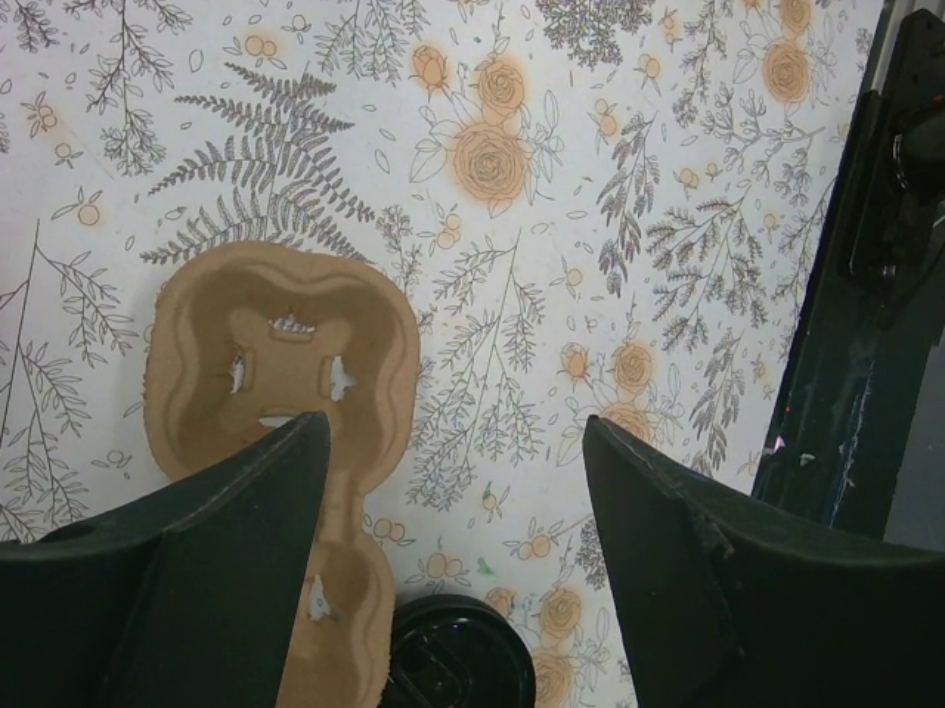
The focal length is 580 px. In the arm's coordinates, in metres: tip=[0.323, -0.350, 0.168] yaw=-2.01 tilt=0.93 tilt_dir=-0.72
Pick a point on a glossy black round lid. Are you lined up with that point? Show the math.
Glossy black round lid: pixel (458, 655)
Spot straight below the gripper: (374, 402)
Offset right in the picture: about 0.045 m
Offset up in the picture: about -0.127 m
Picture right, in the arm's axes = (cos(yaw), sin(yaw)) = (cos(-2.01), sin(-2.01)) = (-0.425, -0.905)
Picture up, in the arm's axes = (-sin(yaw), cos(yaw)) = (0.905, -0.425)
Move = offset right * picture right + offset up * picture up = 0.045 * (-0.425, -0.905) + (-0.127) * (0.905, -0.425) = (-0.134, 0.013) m
Target = tip + move = (0.323, -0.350) + (-0.134, 0.013) = (0.189, -0.337) m
Length of the move = sqrt((-0.134)^2 + 0.013^2) = 0.135 m
Lined up (within 0.02 m)? 0.135 >= 0.02, so no
